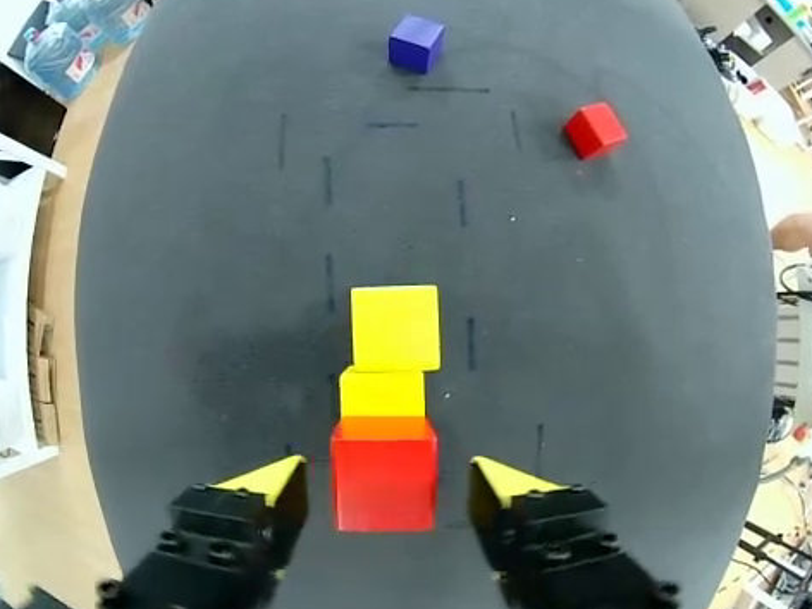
Moving the small red cube @ [594, 129] horizontally to reach the purple cube @ [417, 38]: right or left?
left
Picture-wise, is the small red cube @ [594, 129] up or down from the yellow cube @ [394, 319]?
up
depth check: moving the small red cube @ [594, 129] to the yellow cube @ [394, 319], does it go closer to the camera or farther from it?
closer
is the small red cube @ [594, 129] left or right of the yellow cube @ [394, 319] in this picture?
right
With fingers that open to 1.6 cm, is the yellow cube @ [394, 319] too wide for the gripper to close around it?
Yes
Answer farther or closer: relative to the camera, which way must the purple cube @ [417, 38] move to reach the yellow cube @ [394, 319]?
closer
Image-space vertical direction needed to move the yellow cube @ [394, 319] onto the purple cube @ [417, 38]: up or down?
up
